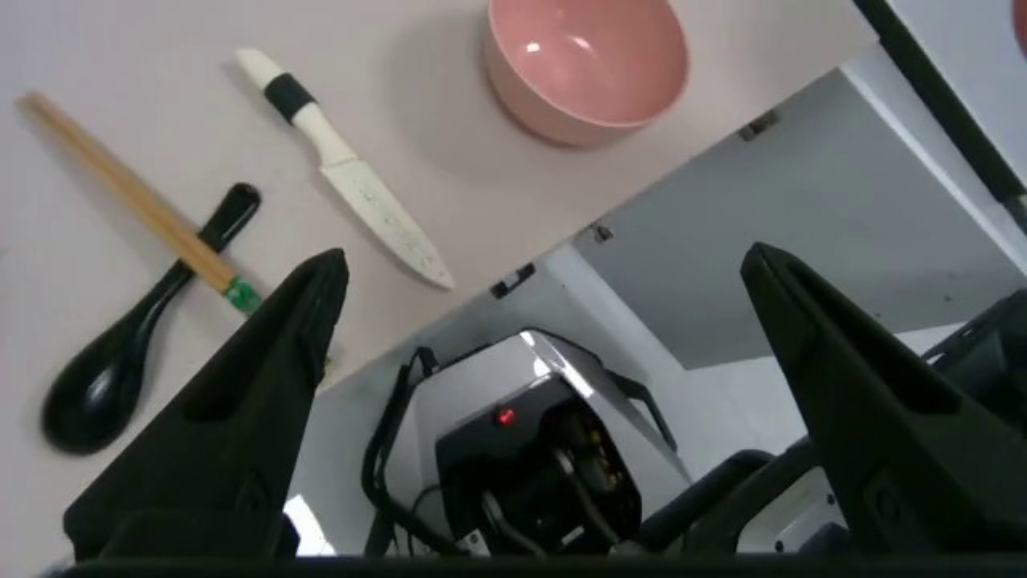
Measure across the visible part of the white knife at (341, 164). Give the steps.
True span ≈ 19.9 cm
Edges: (246, 48), (441, 286)
Span in pixels = √((441 − 246)² + (286 − 48)²) = 308 px
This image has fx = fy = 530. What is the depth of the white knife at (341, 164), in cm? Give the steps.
Depth = focal length × true span / span in pixels = 530 × 19.9 / 308 = 34.2 cm
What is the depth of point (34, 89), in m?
0.302
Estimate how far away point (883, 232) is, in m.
0.661
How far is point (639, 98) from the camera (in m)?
0.388
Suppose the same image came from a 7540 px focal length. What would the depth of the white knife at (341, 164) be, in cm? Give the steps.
Depth = focal length × true span / span in pixels = 7540 × 19.9 / 308 = 487.2 cm
